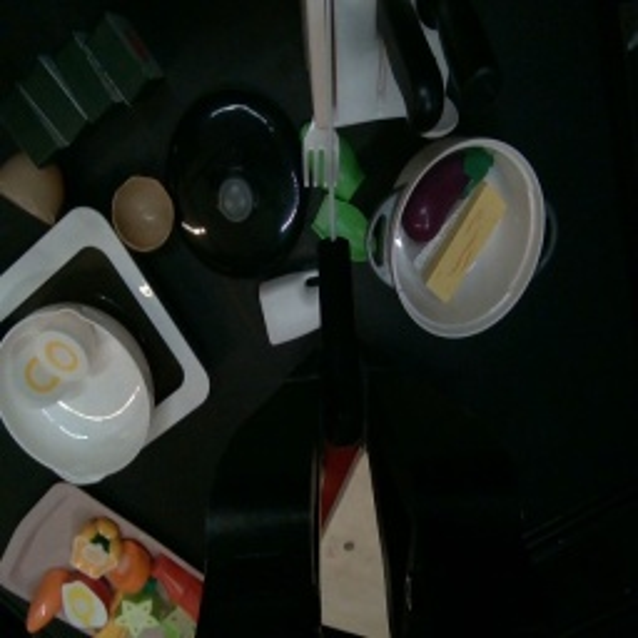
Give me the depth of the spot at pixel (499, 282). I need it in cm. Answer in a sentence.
I'd estimate 32.0 cm.
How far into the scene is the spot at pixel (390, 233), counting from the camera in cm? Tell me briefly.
Close to 28.5 cm.
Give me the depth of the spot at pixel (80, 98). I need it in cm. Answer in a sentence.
It's about 25.2 cm away.
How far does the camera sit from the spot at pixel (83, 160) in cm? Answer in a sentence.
The spot at pixel (83, 160) sits about 29.9 cm away.
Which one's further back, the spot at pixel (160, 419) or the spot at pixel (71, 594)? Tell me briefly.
The spot at pixel (71, 594), I'd say.
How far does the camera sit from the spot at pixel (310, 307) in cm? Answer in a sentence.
The spot at pixel (310, 307) sits about 33.2 cm away.
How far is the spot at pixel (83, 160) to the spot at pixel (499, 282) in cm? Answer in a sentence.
I'd say 33.7 cm.
